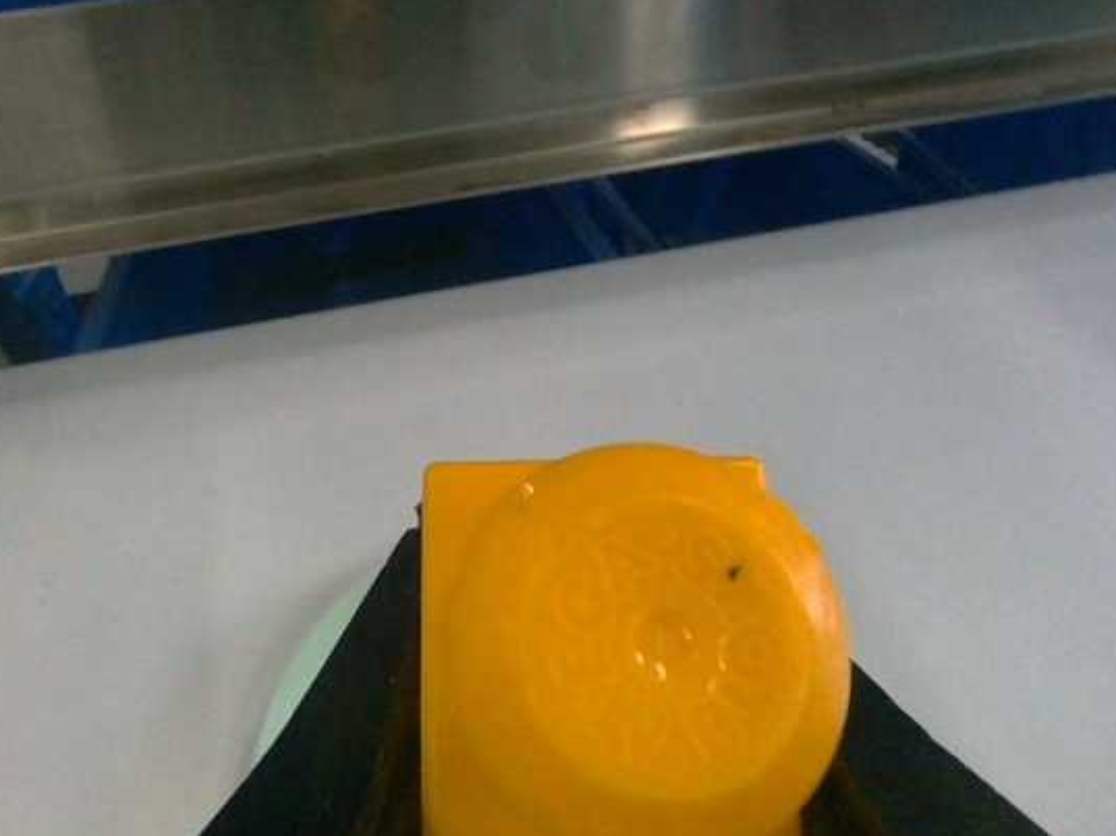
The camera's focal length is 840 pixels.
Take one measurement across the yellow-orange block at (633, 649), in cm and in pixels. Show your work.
Actual size: about 3.6 cm
Endpoints: (422, 649), (849, 649)
Size in pixels = 849 - 422 = 427 px
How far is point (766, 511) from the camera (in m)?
0.066
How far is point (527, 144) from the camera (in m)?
0.369
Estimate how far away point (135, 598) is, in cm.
33.0
